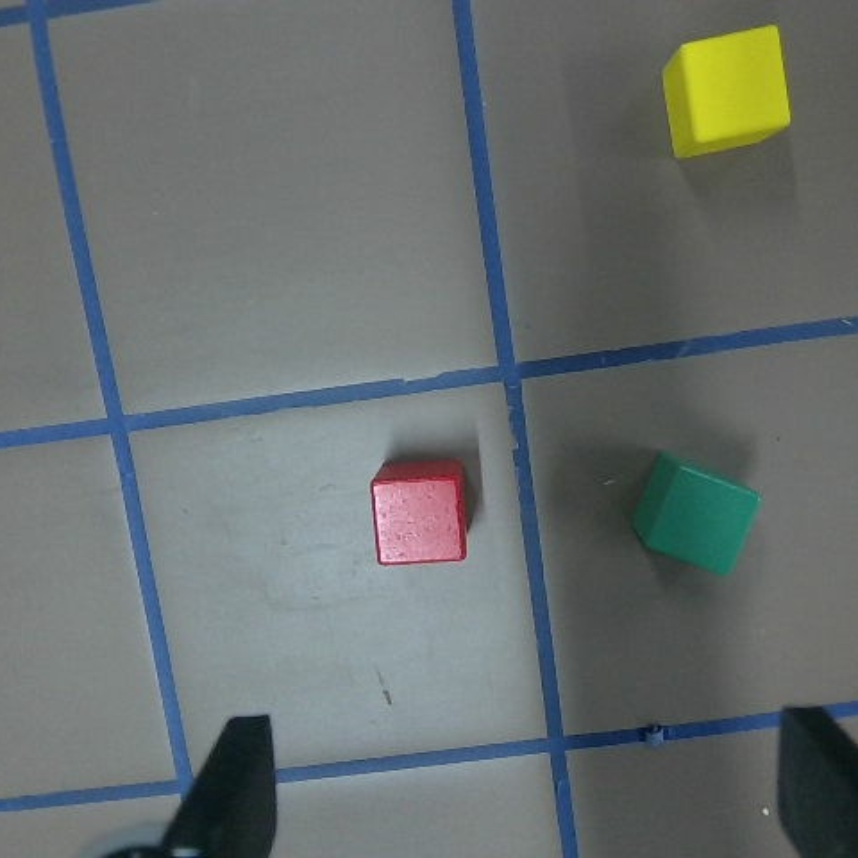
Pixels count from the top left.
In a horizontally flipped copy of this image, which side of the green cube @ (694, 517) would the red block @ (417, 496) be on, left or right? right
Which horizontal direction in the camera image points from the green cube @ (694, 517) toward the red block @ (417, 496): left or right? left
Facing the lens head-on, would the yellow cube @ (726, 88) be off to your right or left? left
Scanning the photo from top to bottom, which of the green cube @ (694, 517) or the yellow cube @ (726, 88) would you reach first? the yellow cube
